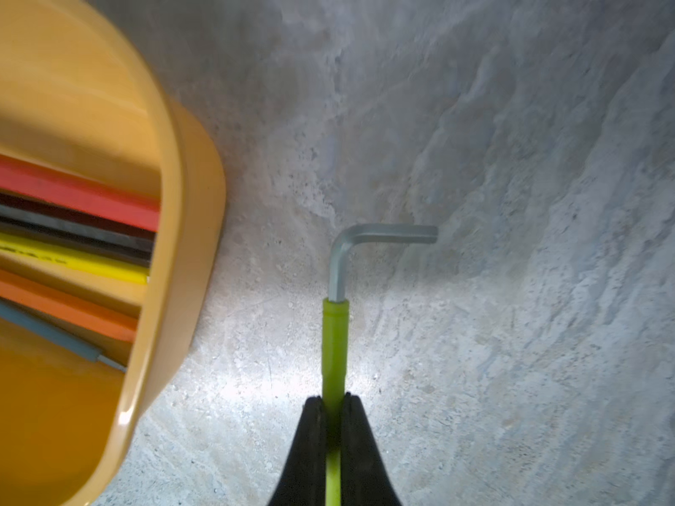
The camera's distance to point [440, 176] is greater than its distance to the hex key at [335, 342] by 0.05 m.
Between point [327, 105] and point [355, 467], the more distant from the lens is point [327, 105].
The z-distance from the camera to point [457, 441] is 0.16 m.
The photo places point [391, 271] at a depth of 0.14 m.
